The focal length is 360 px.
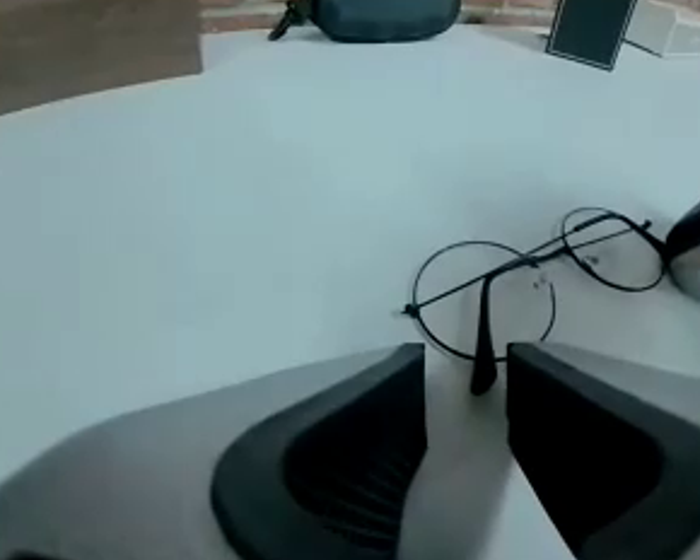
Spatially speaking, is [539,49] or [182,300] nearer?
[182,300]

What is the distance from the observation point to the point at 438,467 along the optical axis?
112 millimetres

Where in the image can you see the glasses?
(527,276)

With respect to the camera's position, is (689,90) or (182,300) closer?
(182,300)

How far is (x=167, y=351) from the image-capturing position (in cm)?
13.7

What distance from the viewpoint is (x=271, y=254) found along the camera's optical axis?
0.161 m

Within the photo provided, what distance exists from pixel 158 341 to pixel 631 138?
32.3 cm

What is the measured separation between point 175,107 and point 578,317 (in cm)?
27.3

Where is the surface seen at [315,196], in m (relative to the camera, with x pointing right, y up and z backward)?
(-0.018, 0.040, -0.182)

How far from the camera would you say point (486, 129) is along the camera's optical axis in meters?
0.220

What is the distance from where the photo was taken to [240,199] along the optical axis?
0.181 meters

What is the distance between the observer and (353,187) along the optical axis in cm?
18.6

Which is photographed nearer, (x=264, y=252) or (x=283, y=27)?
(x=264, y=252)

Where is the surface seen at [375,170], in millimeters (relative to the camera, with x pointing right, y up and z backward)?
(12, 59, -194)

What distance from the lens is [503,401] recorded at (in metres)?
0.121

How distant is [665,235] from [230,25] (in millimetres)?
438

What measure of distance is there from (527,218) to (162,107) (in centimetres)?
24.8

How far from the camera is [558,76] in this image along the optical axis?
11.21 inches
